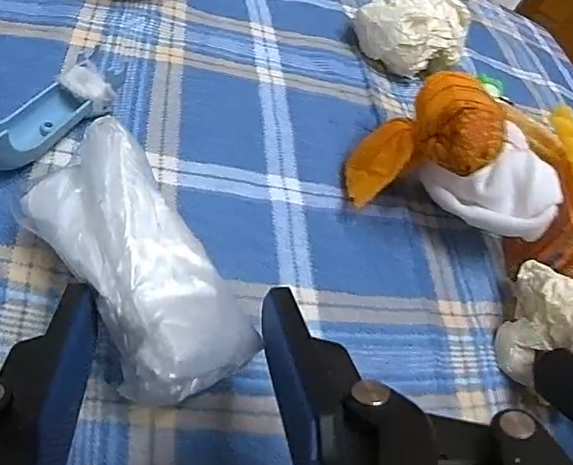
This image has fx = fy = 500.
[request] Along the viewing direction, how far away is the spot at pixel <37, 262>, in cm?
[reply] 13.7 cm.
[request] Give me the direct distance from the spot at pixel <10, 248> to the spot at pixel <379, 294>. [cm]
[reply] 12.7 cm.
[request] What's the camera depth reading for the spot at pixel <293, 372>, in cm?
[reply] 9.3 cm.
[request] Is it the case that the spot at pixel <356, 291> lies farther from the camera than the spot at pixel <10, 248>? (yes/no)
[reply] Yes.
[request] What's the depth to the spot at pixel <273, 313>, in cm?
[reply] 11.5 cm.
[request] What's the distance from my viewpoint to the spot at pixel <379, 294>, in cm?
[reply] 18.1 cm.
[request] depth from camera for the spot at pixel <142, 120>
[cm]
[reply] 18.3 cm.
